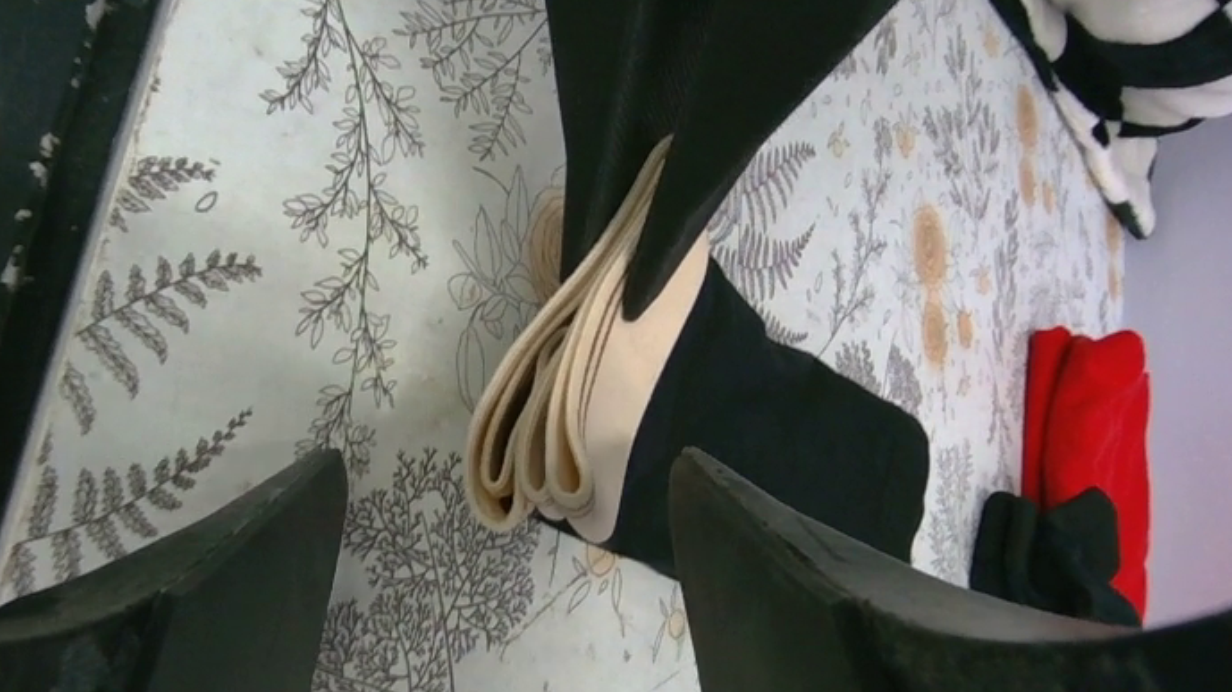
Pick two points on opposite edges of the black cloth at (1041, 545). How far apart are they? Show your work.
Real size: about 6.9 cm
Endpoints: (978, 535), (1118, 558)
Size in the image = sqrt((1118 - 978)^2 + (558 - 535)^2) = 142 px
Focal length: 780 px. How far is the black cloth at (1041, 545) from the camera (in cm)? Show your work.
Depth = focal length * real size / size in the image = 780 * 6.9 / 142 = 37.9 cm
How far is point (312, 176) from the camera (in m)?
0.160
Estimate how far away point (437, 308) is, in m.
0.180
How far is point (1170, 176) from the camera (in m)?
0.621
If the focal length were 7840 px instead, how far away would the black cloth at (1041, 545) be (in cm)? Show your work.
Depth = focal length * real size / size in the image = 7840 * 6.9 / 142 = 381.0 cm
